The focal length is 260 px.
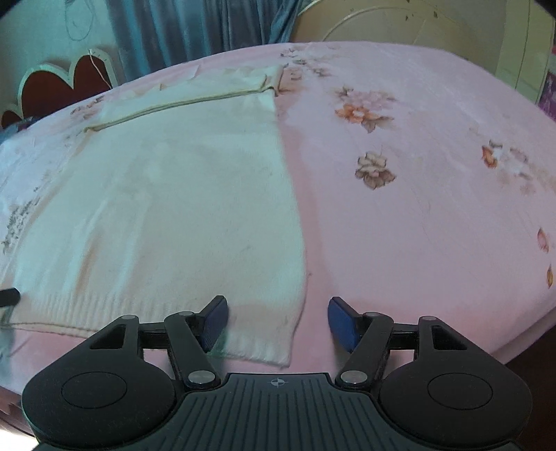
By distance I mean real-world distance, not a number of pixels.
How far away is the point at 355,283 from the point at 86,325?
0.745 ft

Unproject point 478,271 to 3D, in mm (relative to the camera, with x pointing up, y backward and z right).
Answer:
(-26, -166, 166)

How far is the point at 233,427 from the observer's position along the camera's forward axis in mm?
42

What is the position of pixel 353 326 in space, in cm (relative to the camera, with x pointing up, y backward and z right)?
(-3.4, -9.6, 3.0)

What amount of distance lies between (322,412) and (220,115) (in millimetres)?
396

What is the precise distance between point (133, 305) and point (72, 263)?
4.39 inches

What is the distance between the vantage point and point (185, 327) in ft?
0.279

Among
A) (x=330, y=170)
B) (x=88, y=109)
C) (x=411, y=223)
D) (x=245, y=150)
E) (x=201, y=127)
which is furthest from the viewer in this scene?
(x=88, y=109)

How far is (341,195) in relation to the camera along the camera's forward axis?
0.237 meters

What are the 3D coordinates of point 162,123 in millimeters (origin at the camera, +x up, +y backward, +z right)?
(194, -369, -192)

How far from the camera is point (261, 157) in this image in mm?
278

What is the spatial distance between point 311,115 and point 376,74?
10.87 inches

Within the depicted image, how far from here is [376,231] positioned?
20.8 centimetres

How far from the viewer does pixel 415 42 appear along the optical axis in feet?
4.415

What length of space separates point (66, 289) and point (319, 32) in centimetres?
193.1

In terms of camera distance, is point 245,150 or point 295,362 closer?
point 295,362

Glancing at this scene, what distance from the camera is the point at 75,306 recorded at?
0.598 ft

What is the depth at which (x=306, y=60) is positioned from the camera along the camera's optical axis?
52.9 cm

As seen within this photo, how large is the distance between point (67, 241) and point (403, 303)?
0.344 meters

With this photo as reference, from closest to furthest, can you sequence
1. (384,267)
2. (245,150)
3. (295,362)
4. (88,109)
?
(295,362)
(384,267)
(245,150)
(88,109)

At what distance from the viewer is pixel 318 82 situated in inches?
16.99

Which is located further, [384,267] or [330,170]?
[330,170]

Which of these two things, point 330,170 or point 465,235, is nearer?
point 465,235
